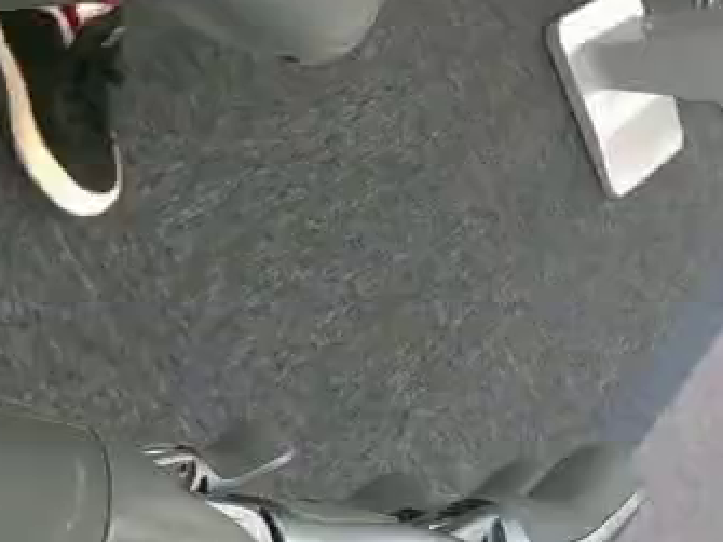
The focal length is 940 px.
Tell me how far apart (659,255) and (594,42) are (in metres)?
0.44

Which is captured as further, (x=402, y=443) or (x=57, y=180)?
(x=402, y=443)

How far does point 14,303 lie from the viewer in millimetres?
991

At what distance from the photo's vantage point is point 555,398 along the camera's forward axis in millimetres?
1553

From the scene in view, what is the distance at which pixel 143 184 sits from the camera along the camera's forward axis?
1105 mm

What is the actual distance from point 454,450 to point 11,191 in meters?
0.73

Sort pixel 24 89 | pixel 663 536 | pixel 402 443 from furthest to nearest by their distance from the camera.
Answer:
pixel 663 536 > pixel 402 443 > pixel 24 89

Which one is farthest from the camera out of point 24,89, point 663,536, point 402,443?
point 663,536

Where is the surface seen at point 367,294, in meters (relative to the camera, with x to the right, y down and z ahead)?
(0.011, 0.032, 1.313)

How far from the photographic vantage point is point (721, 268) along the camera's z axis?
1950mm

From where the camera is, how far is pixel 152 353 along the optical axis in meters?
1.09

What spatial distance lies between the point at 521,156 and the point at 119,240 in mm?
747

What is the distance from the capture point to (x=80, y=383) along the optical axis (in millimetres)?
1032

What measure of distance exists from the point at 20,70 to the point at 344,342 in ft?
1.79

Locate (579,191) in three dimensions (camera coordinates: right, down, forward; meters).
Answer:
(0.392, -0.144, 1.659)

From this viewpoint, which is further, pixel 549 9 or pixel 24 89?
pixel 549 9

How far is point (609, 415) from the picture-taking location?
1.64 m

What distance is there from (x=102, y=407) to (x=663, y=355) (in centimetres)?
112.8

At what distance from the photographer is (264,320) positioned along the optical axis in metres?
1.20

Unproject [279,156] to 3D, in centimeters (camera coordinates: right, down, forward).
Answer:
(-10.7, -15.2, 123.8)

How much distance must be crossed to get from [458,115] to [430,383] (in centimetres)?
42.6

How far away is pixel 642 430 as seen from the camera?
1702 millimetres
